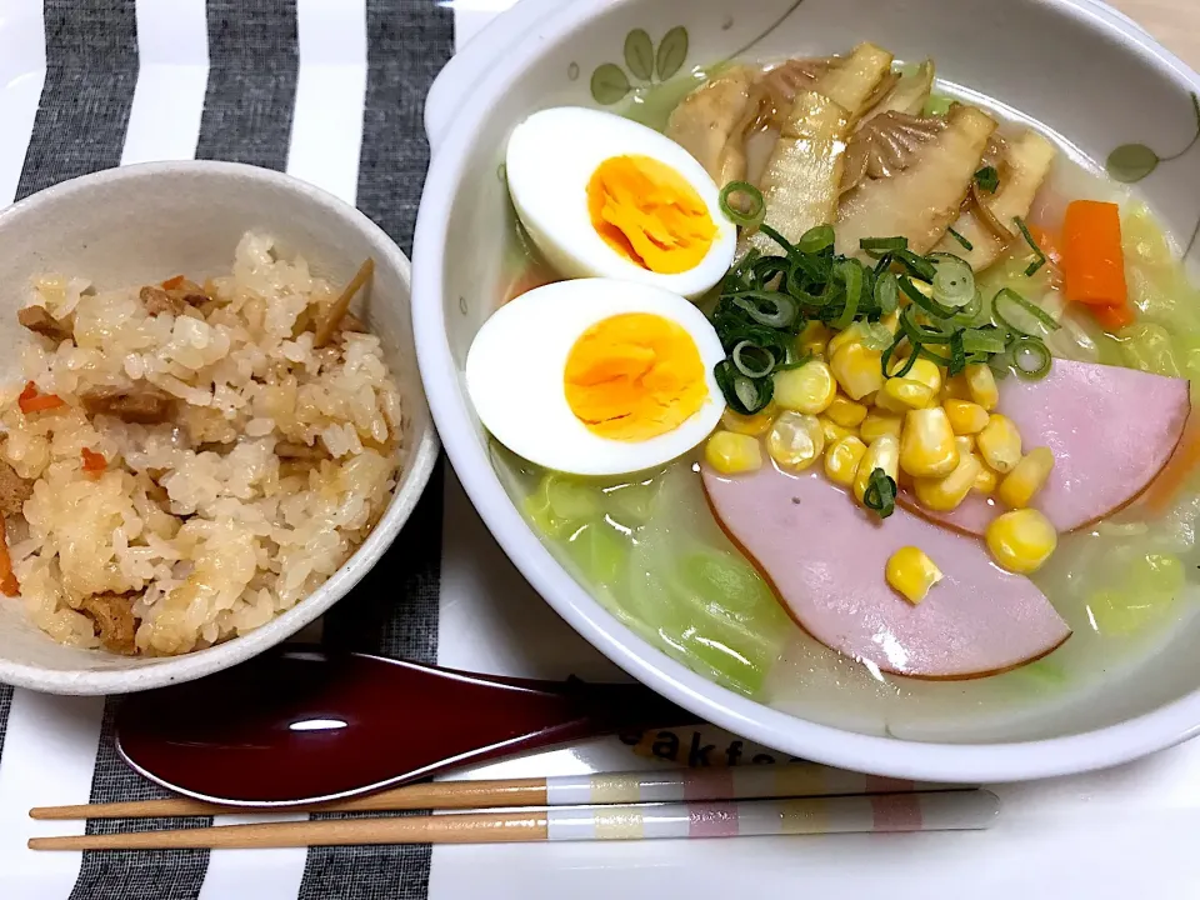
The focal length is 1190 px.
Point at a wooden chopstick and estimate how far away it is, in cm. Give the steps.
Location: (591, 820)
Endpoints: (29, 843), (996, 805)
Apparent size = √((996 − 29)² + (843 − 805)²) = 968 px
Actual size ≈ 21.8 cm
Depth = focal length × actual size / apparent size = 1190 × 21.8 / 968 = 26.8 cm
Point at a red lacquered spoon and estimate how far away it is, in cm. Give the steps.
Location: (356, 723)
Endpoints: (116, 738), (686, 713)
Apparent size = √((686 − 116)² + (738 − 713)²) = 571 px
Actual size ≈ 13.1 cm
Depth = focal length × actual size / apparent size = 1190 × 13.1 / 571 = 27.3 cm
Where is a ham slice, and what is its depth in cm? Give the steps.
Location: (858, 590)
Endpoints: (705, 488), (1043, 655)
Apparent size = √((1043 − 705)² + (655 − 488)²) = 377 px
Actual size ≈ 8.2 cm
Depth = focal length × actual size / apparent size = 1190 × 8.2 / 377 = 25.9 cm
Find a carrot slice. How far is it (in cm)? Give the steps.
Location: (1094, 254)
Endpoints: (1088, 200), (1100, 305)
Apparent size = √((1100 − 1088)² + (305 − 200)²) = 106 px
Actual size ≈ 2.6 cm
Depth = focal length × actual size / apparent size = 1190 × 2.6 / 106 = 29.2 cm
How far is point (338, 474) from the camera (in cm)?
26.6
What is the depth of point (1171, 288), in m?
0.298
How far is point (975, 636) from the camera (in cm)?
25.6
